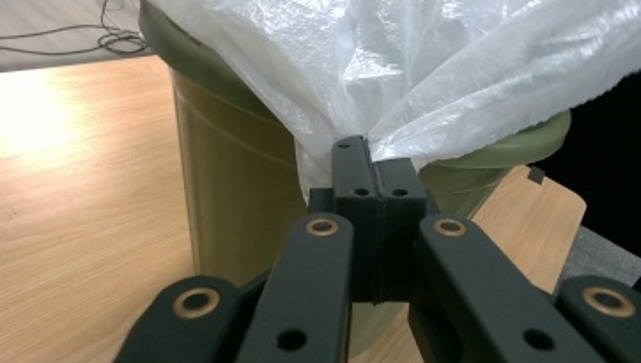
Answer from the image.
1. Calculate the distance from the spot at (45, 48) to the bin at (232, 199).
about 211.5 cm
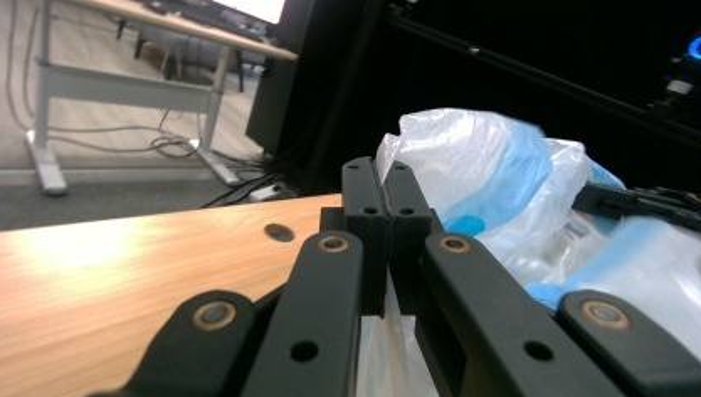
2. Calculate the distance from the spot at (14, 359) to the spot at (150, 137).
about 205.9 cm
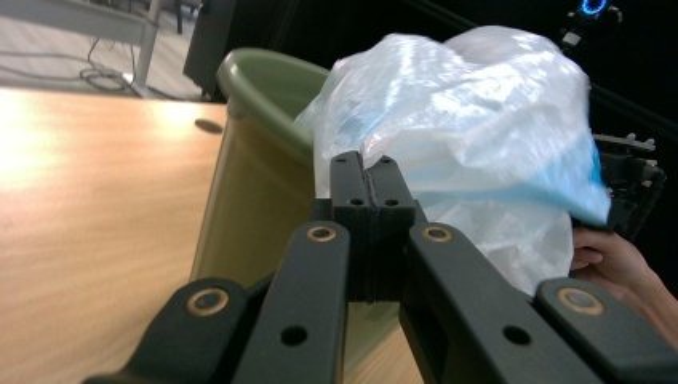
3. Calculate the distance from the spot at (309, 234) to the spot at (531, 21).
about 133.3 cm
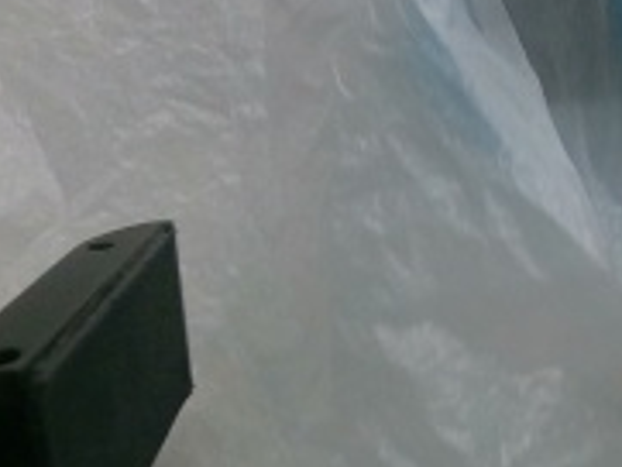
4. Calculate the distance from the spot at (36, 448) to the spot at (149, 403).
about 2.4 cm
